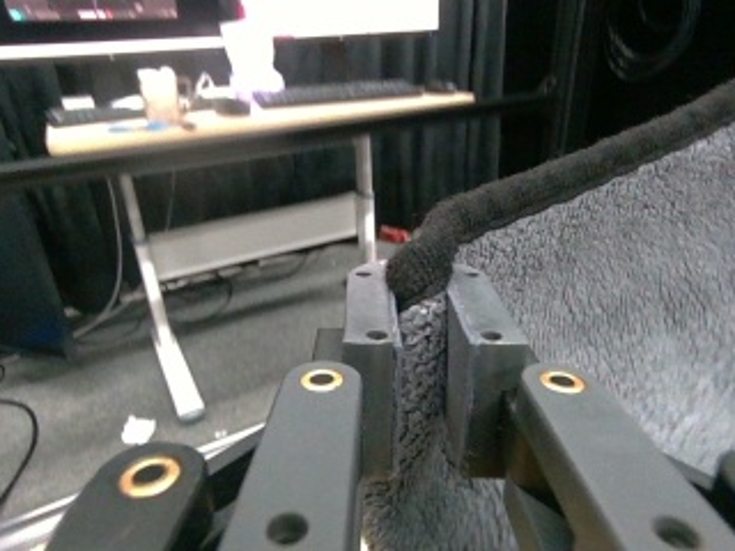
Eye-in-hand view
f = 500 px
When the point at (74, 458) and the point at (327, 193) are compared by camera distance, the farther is the point at (327, 193).
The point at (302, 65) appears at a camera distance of 155cm.
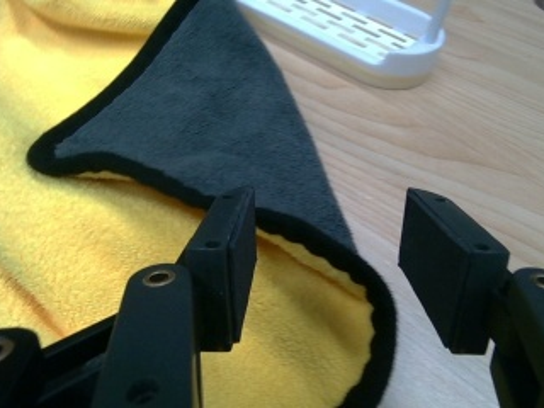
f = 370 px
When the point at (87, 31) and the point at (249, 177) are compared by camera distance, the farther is the point at (87, 31).
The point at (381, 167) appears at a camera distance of 19cm.
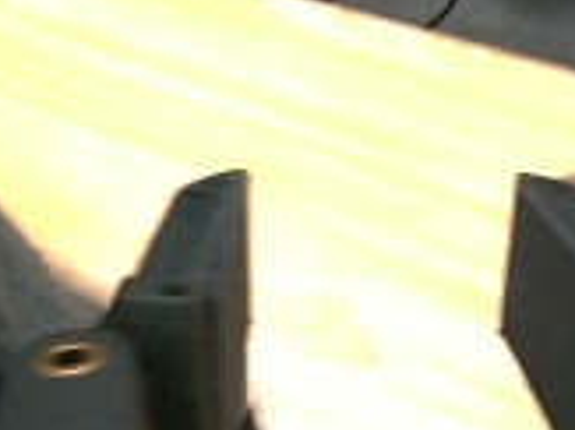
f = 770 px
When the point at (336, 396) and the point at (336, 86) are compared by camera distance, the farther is the point at (336, 86).
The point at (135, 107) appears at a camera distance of 33cm.
